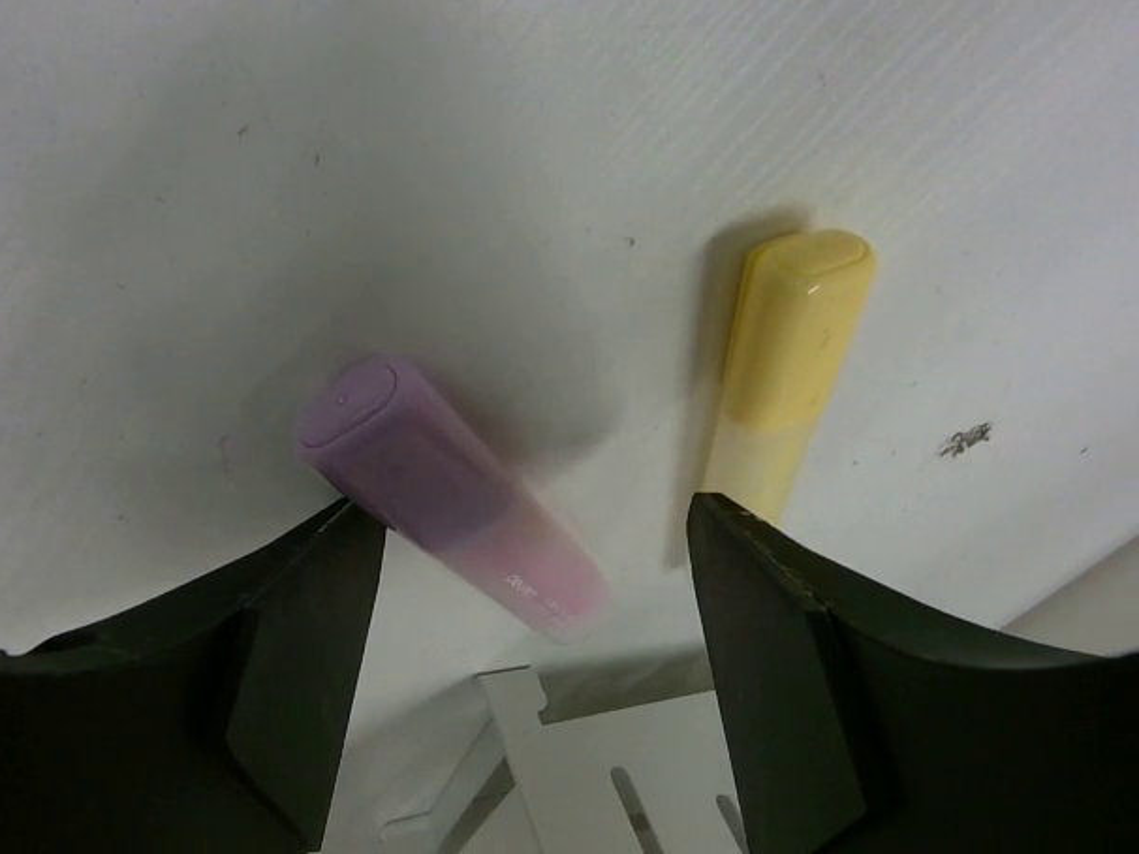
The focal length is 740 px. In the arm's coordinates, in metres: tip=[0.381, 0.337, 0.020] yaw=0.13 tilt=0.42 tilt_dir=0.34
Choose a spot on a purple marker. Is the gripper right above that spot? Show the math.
Purple marker: pixel (453, 499)
Spot straight below the gripper: (531, 503)
Gap right in the image ≈ -0.016 m
Gap up in the image ≈ 0.013 m
Image right, in the arm's axes = (cos(yaw), sin(yaw)) = (cos(0.13), sin(0.13)) = (0.992, 0.130)
Image up, in the arm's axes = (-sin(yaw), cos(yaw)) = (-0.130, 0.992)
Move = gap right × image right + gap up × image up = -0.016 × (0.992, 0.130) + 0.013 × (-0.130, 0.992) = (-0.018, 0.011) m
Goal = tip + move = (0.381, 0.337) + (-0.018, 0.011) = (0.363, 0.348) m
Distance to move = √((-0.018)² + 0.011²) = 0.021 m
Lined up (within 0.02 m)? 0.021 ≥ 0.02, so no
